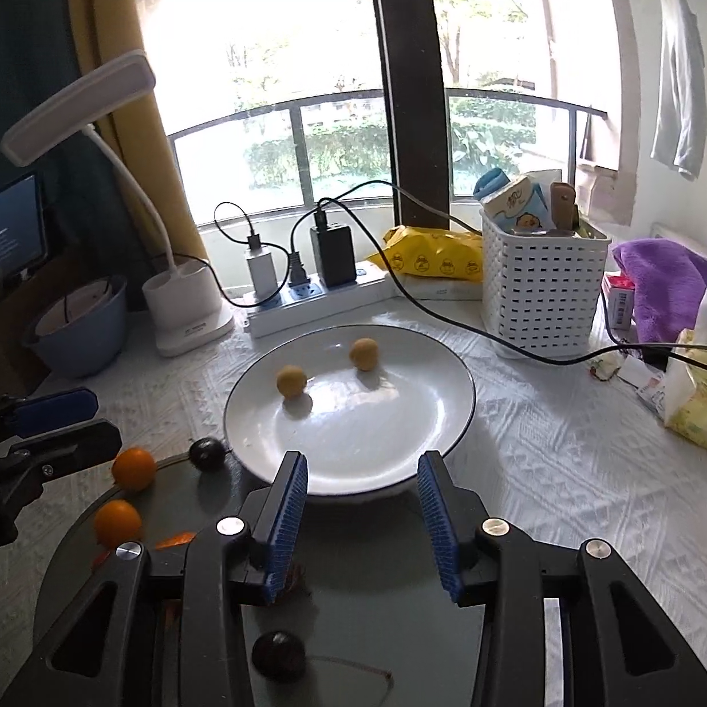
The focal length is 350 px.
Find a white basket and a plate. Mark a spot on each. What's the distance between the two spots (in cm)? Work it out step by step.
White basket: at (541, 284), depth ~ 24.8 cm
Plate: at (424, 405), depth ~ 25.6 cm
Offset in the image plane ~ 13.4 cm
Depth offset = 25.6 - 24.8 = 0.8 cm
Distance = sqrt(offset in the image plane**2 + depth offset**2) = sqrt(13.4**2 + 0.8**2) = 13.4 cm
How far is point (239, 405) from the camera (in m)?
0.251
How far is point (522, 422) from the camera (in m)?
0.237
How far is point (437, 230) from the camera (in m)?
0.396
